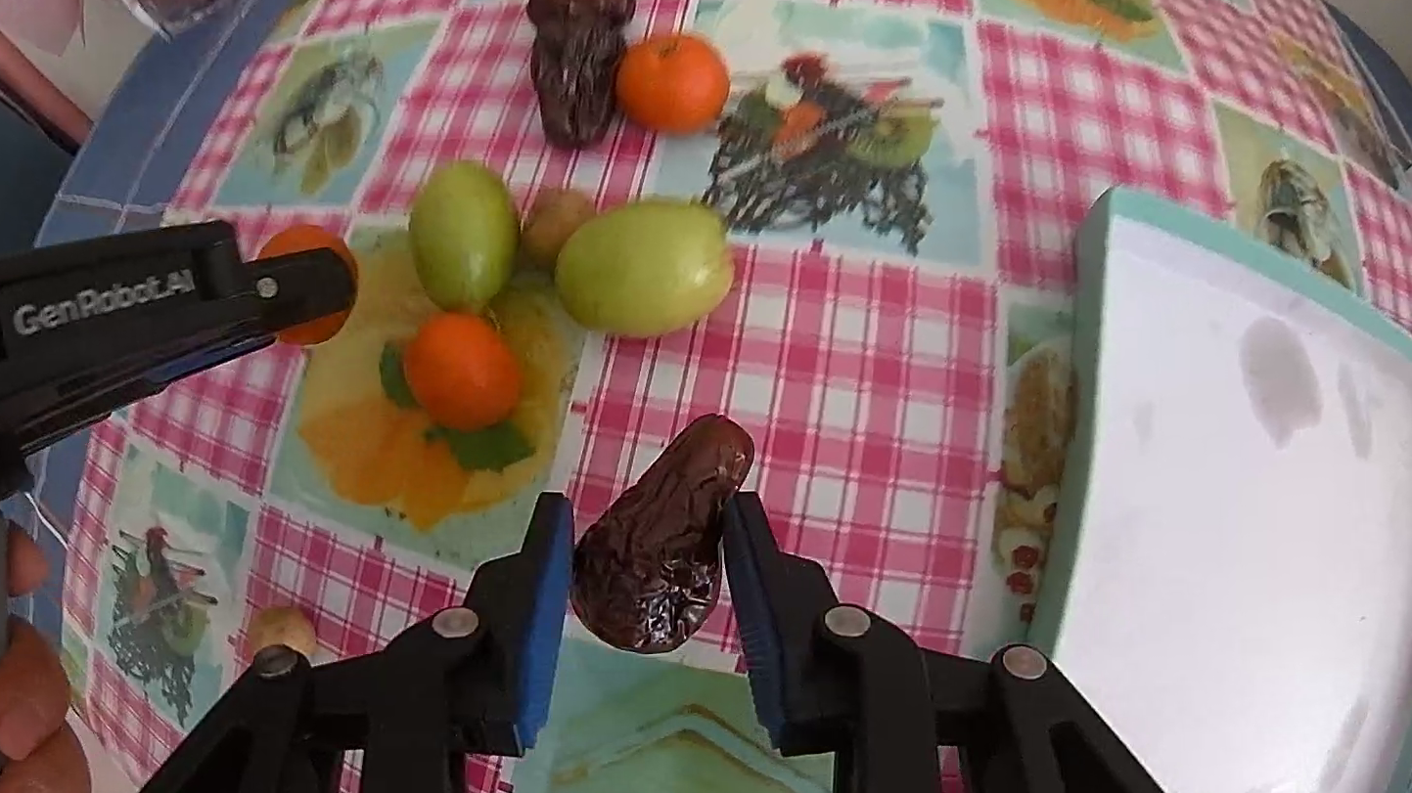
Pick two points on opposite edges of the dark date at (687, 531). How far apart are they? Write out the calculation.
Actual size ~ 4.9 cm
Edges: (593, 632), (751, 464)
Size in the image = sqrt((751 - 593)**2 + (632 - 464)**2) = 231 px
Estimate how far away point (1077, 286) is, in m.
0.160
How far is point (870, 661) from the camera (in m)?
0.064
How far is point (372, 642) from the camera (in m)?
0.171
